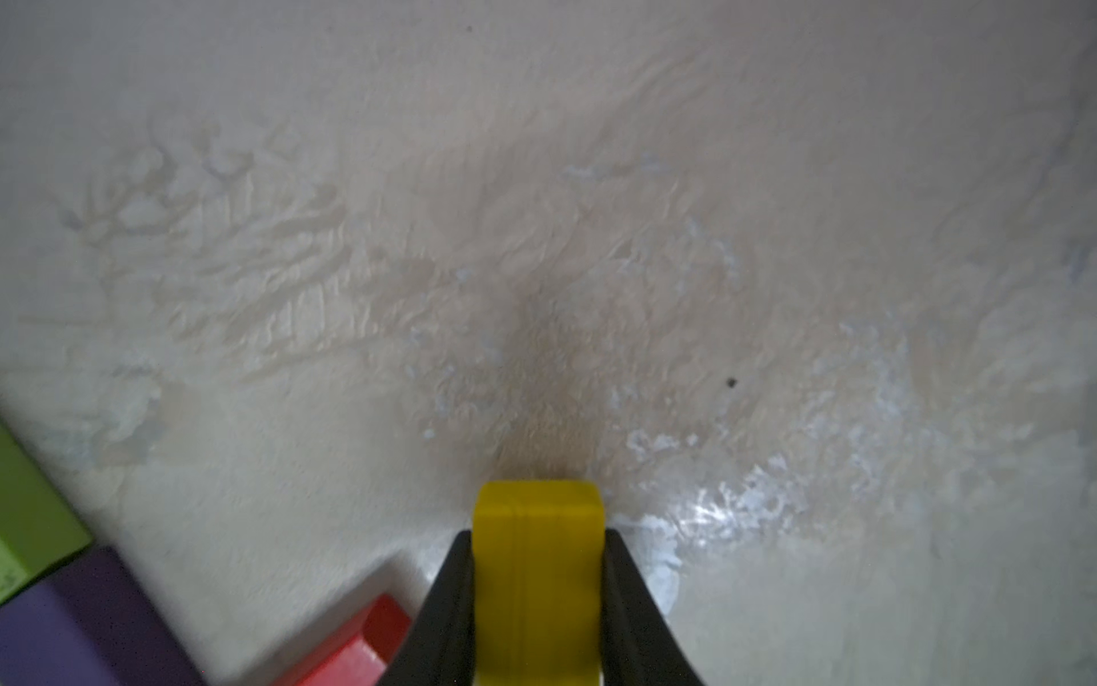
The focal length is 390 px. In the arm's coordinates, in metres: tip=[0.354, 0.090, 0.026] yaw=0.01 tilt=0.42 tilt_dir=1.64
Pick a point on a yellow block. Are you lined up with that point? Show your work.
Yellow block: at (538, 564)
Going straight down, the gripper lands at: (544, 560)
Gap right in the image ≈ -0.001 m
Gap up in the image ≈ 0.006 m
Image right, in the arm's axes = (cos(yaw), sin(yaw)) = (cos(0.01), sin(0.01)) = (1.000, 0.010)
Image up, in the arm's axes = (-sin(yaw), cos(yaw)) = (-0.010, 1.000)
Move = gap right · image right + gap up · image up = -0.001 · (1.000, 0.010) + 0.006 · (-0.010, 1.000) = (-0.001, 0.006) m
New position = tip + move = (0.354, 0.090) + (-0.001, 0.006) = (0.353, 0.096) m
Distance to move = √((-0.001)² + 0.006²) = 0.006 m
Lined up (within 0.02 m)? 0.006 < 0.02, so yes
